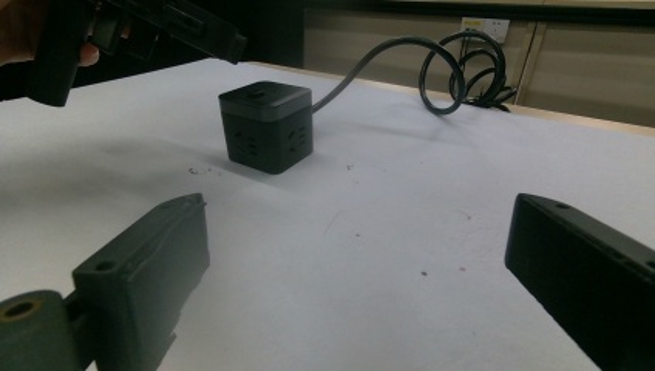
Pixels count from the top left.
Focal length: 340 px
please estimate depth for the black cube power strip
~25.3 centimeters
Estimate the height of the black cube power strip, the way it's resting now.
~5.8 centimeters
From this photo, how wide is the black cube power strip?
~7.1 centimeters
